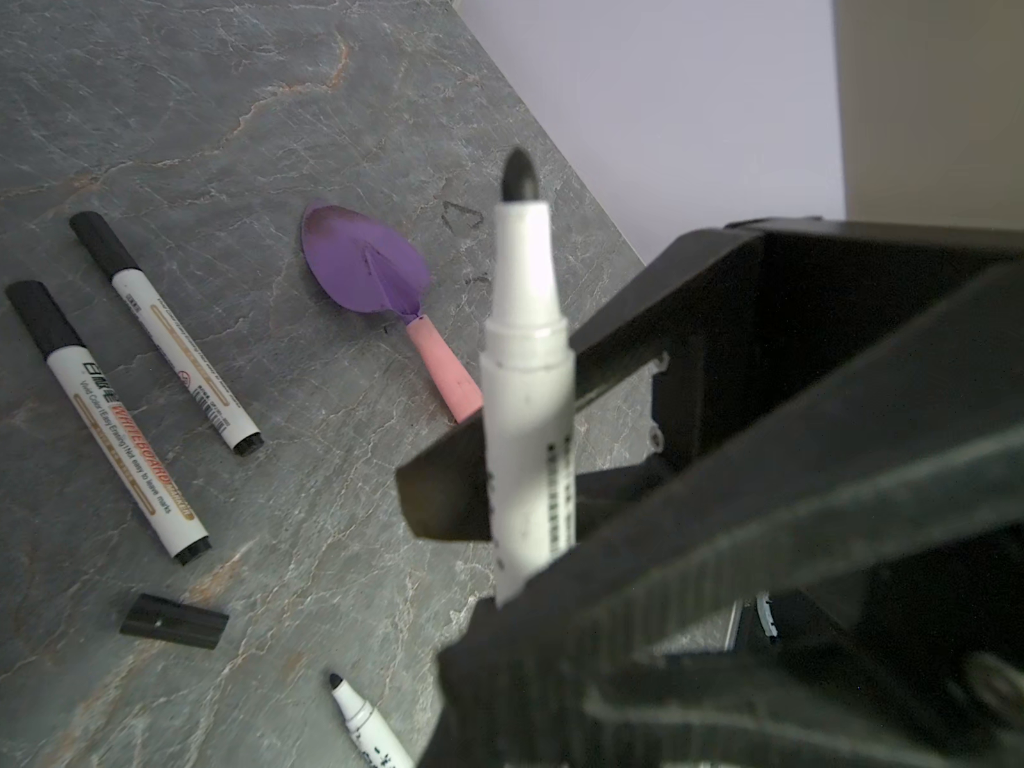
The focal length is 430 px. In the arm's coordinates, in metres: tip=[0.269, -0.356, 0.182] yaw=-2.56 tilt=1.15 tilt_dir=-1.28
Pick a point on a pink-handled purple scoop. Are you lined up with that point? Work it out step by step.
Pink-handled purple scoop: at (371, 270)
Going straight down, the gripper lands at: (335, 663)
Error right in the image ≈ -0.032 m (measured in the arm's xy plane; from this camera angle, the point appears right of the landing spot)
Error up in the image ≈ 0.202 m
Image right, in the arm's axes = (cos(yaw), sin(yaw)) = (cos(-2.56), sin(-2.56)) = (-0.836, -0.549)
Image up, in the arm's axes = (-sin(yaw), cos(yaw)) = (0.549, -0.836)
Move = error right × image right + error up × image up = -0.032 × (-0.836, -0.549) + 0.202 × (0.549, -0.836) = (0.138, -0.151) m
Target = tip + move = (0.269, -0.356) + (0.138, -0.151) = (0.407, -0.507) m
Length of the move = √(0.138² + (-0.151)²) = 0.205 m
Lined up (within 0.02 m)? 0.205 ≥ 0.02, so no
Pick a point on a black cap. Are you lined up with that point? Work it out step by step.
Black cap: at (47, 324)
Going straight down, the gripper lands at: (335, 663)
Error right in the image ≈ -0.153 m
Error up in the image ≈ 0.115 m
Image right, in the arm's axes = (cos(yaw), sin(yaw)) = (cos(-2.56), sin(-2.56)) = (-0.836, -0.549)
Image up, in the arm's axes = (-sin(yaw), cos(yaw)) = (0.549, -0.836)
Move = error right × image right + error up × image up = -0.153 × (-0.836, -0.549) + 0.115 × (0.549, -0.836) = (0.191, -0.012) m
Target = tip + move = (0.269, -0.356) + (0.191, -0.012) = (0.460, -0.368) m
Length of the move = √(0.191² + (-0.012)²) = 0.191 m
Lined up (within 0.02 m)? 0.191 ≥ 0.02, so no
